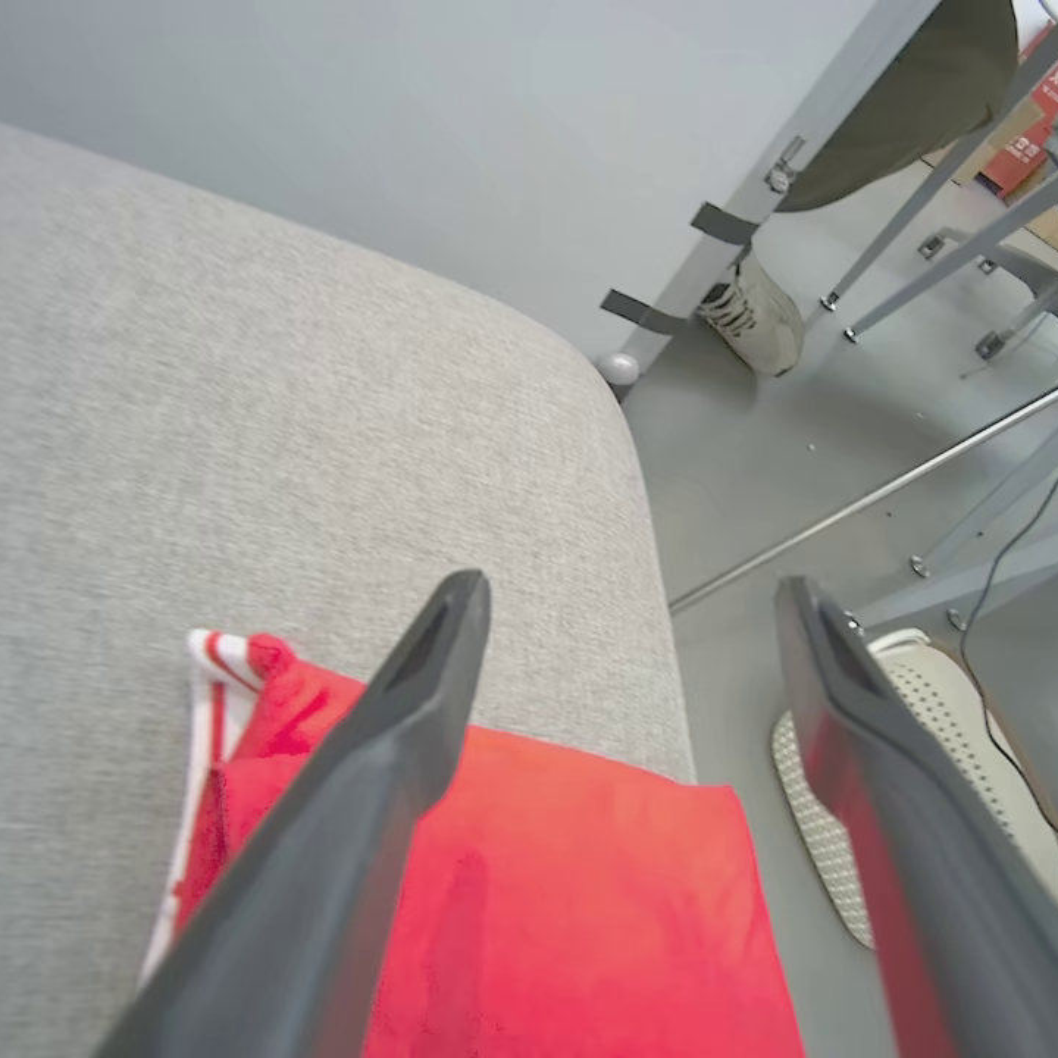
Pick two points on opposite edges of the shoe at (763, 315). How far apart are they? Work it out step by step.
Real span ≈ 12.5 cm
Edge pixels: (731, 346), (786, 295)
Span in pixels = √((786 - 731)² + (346 - 295)²) = 75 px
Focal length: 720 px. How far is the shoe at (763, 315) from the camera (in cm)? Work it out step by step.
Distance = focal length × real span / span in pixels = 720 × 12.5 / 75 = 120.0 cm
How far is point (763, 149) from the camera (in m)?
0.46
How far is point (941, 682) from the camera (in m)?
0.78
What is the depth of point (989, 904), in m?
0.06
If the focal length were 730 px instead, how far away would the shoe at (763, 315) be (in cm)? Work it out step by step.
Distance = focal length × real span / span in pixels = 730 × 12.5 / 75 = 121.7 cm
